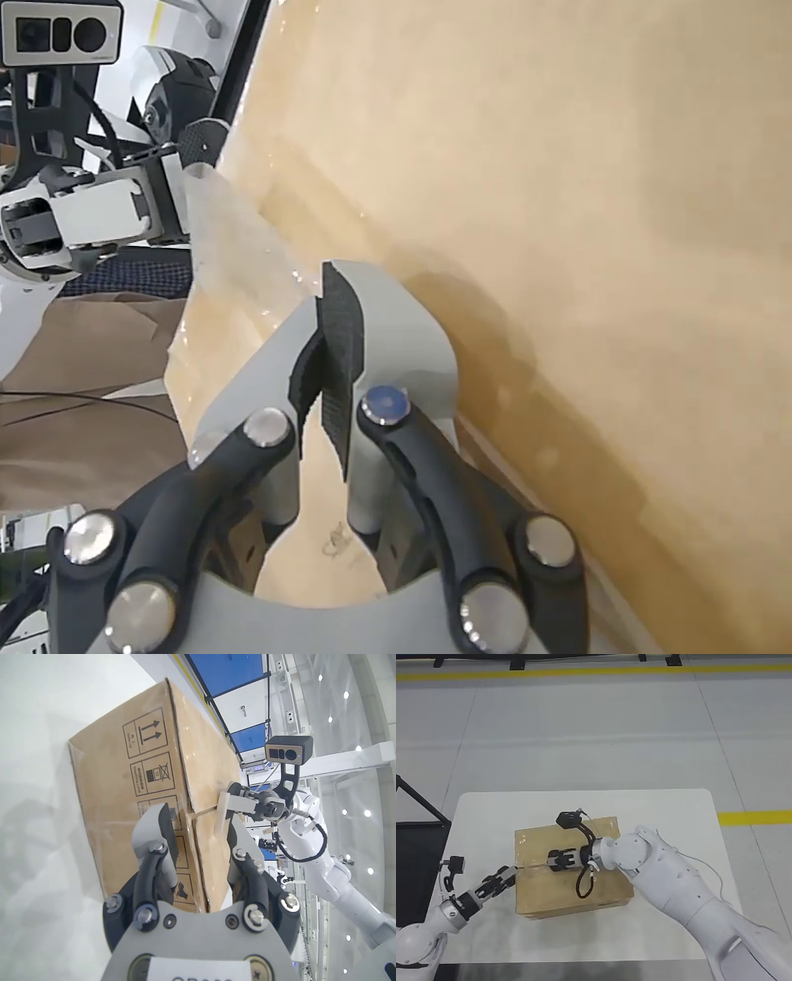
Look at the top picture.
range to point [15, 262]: 24.9 centimetres
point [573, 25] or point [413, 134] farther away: Point [413, 134]
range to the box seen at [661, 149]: 7.8 centimetres
